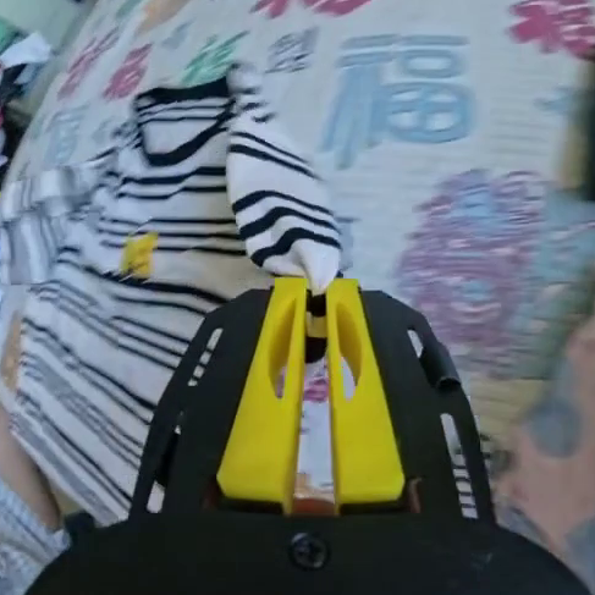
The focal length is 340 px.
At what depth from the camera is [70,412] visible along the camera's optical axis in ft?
1.27

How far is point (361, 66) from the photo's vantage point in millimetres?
262

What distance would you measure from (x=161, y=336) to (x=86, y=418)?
0.18 meters

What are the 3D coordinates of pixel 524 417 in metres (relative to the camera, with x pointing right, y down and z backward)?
(0.147, 0.079, -0.188)

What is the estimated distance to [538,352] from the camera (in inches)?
7.41

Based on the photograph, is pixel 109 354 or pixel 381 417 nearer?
pixel 381 417

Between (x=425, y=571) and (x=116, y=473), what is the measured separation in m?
0.41

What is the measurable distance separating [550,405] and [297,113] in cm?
30.1

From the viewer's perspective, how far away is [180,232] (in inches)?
12.49

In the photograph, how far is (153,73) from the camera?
0.40m

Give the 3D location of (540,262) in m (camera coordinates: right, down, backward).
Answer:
(0.160, -0.023, -0.193)

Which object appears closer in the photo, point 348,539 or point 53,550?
point 348,539

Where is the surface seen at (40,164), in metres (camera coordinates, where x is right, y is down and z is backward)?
(-0.511, -0.257, -0.545)

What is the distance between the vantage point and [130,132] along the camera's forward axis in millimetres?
383

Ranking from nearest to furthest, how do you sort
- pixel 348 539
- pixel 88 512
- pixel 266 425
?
pixel 348 539 < pixel 266 425 < pixel 88 512

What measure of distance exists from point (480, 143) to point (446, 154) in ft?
0.09

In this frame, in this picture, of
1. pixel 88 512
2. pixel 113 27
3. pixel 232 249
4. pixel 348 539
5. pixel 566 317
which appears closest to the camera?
pixel 348 539

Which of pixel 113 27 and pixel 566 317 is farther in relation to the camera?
pixel 113 27

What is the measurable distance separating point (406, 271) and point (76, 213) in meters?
0.44

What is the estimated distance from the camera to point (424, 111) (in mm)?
234

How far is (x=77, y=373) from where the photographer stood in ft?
1.25

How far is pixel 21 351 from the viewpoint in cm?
47.2

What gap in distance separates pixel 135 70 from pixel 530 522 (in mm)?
685
